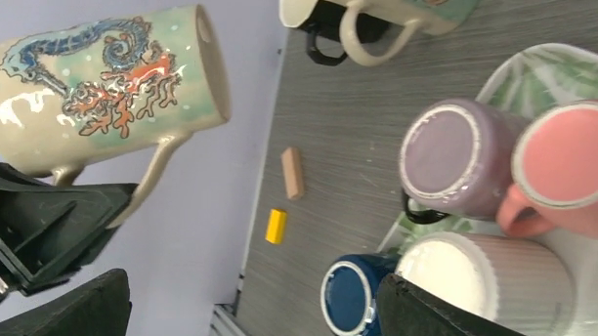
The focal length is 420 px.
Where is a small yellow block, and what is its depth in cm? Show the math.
Position in the image: (278, 215)
Edge pixels: (273, 243), (279, 210)
Size in pixels = √((279 − 273)² + (243 − 210)²) = 34 px
True size ≈ 5.3 cm
Depth = focal length × true size / size in pixels = 420 × 5.3 / 34 = 65.5 cm
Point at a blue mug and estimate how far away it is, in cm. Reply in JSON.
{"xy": [356, 273], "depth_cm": 37.9}
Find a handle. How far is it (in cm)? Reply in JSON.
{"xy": [511, 229], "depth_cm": 29.0}
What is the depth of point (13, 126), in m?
0.241
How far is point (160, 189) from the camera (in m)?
0.726
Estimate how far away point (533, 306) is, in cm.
27.3
